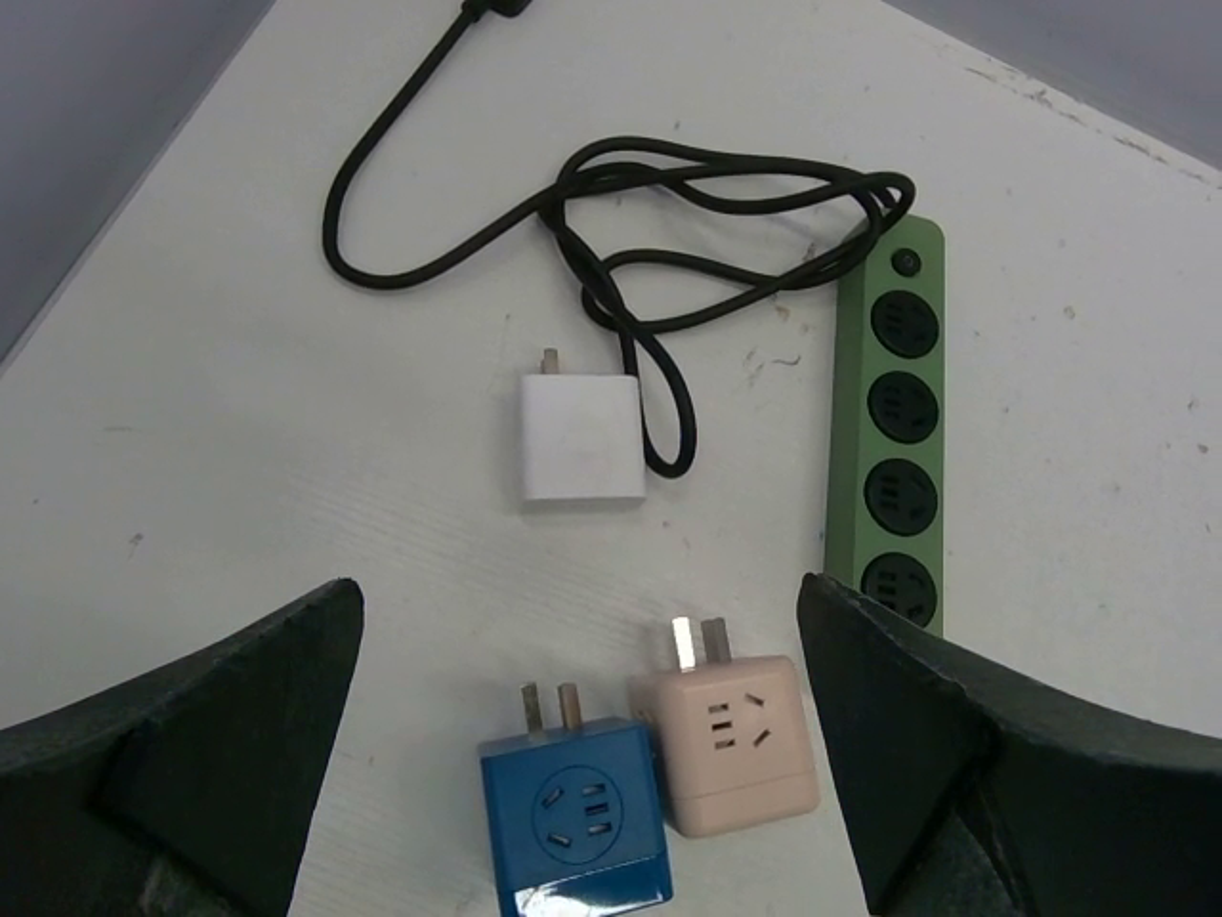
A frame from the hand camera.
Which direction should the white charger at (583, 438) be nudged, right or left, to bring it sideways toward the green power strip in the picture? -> Right
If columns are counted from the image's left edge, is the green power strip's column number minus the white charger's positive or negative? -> Positive
